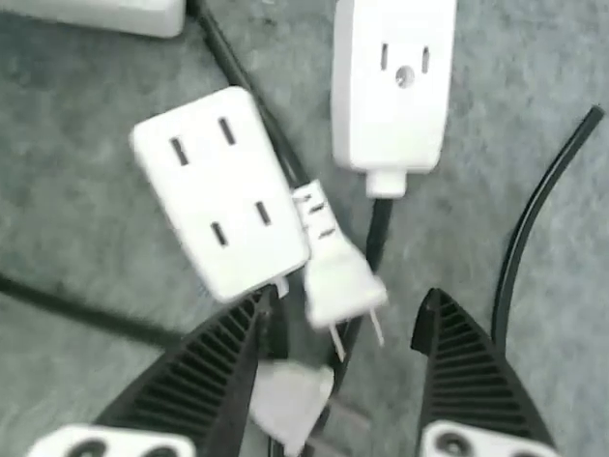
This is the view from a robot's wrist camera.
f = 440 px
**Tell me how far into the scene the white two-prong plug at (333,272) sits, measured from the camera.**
0.132 m.

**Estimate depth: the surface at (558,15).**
0.168 m.

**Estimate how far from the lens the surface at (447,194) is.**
0.158 m.

